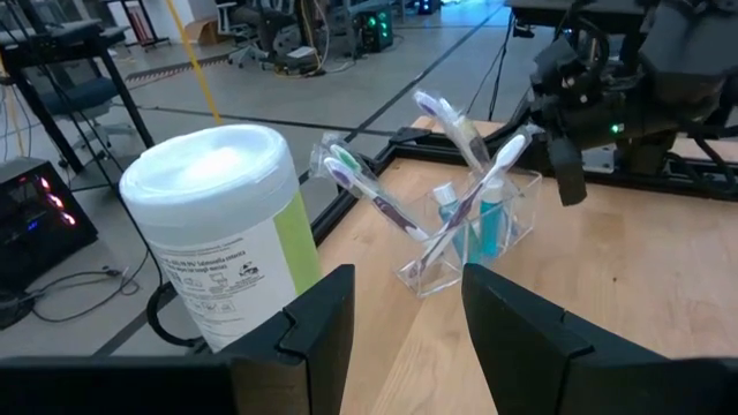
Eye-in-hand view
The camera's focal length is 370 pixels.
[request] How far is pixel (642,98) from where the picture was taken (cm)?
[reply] Maybe 32.1 centimetres.
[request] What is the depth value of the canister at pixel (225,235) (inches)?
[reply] 8.4 inches or so.
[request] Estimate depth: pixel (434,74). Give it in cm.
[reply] About 364.9 centimetres.
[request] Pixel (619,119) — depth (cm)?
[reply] Roughly 33.1 centimetres from the viewpoint.
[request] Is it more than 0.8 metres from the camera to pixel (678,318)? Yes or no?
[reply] no
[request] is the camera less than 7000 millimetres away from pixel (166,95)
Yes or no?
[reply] yes
